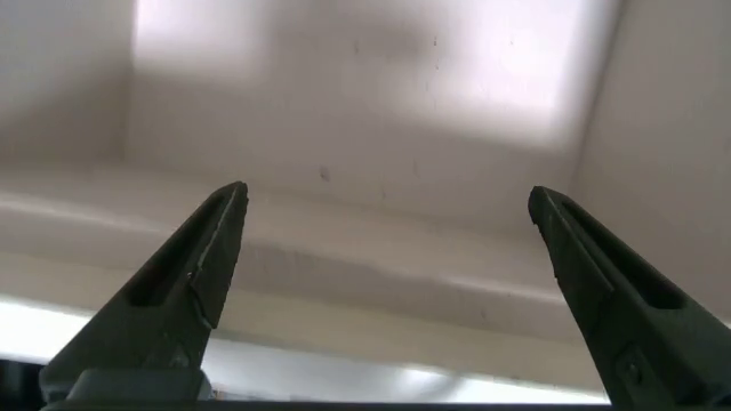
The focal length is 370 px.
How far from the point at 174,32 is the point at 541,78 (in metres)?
0.253

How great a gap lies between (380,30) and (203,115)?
0.137m

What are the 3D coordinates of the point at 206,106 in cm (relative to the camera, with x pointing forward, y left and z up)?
(26.7, 11.2, 7.0)

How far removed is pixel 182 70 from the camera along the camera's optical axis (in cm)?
26.2

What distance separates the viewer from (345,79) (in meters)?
0.261

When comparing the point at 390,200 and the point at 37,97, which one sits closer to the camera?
the point at 37,97

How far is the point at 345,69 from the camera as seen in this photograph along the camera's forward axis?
0.851ft

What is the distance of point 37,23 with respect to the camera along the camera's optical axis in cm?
19.4

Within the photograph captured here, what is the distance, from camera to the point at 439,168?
27.6 centimetres

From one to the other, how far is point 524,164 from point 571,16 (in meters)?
0.101

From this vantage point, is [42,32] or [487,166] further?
[487,166]

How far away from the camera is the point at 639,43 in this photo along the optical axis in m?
0.227

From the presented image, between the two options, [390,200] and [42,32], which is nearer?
[42,32]

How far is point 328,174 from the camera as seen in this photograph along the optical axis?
0.910 ft

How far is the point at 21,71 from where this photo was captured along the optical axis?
0.191 meters

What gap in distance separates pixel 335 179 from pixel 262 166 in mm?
54

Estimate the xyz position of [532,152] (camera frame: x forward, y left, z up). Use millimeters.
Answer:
(271, -122, 38)

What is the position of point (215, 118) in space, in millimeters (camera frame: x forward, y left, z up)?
(269, 106, 62)

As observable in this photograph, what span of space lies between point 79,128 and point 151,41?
0.075m

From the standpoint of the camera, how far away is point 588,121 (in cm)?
26.3

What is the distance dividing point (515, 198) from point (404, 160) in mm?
87
